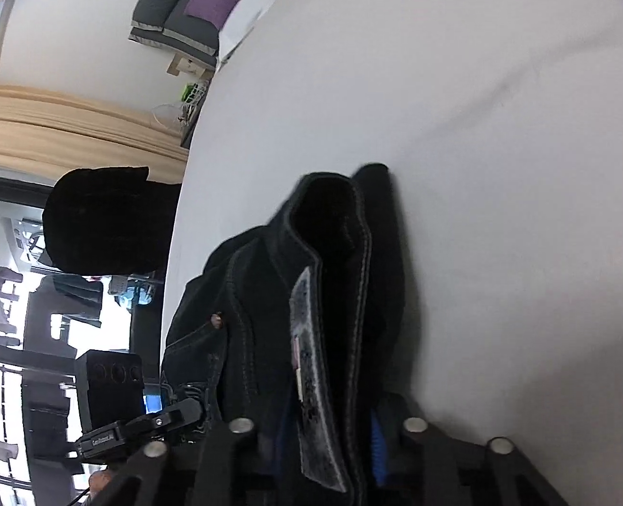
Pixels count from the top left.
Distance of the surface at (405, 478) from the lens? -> 5.4 centimetres.
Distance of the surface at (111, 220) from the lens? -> 134.1 centimetres.
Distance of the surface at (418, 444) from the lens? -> 6.2 centimetres.
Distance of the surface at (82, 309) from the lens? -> 214.2 centimetres.
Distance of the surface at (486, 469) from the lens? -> 5.1 centimetres.
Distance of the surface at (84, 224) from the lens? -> 124.2 centimetres.
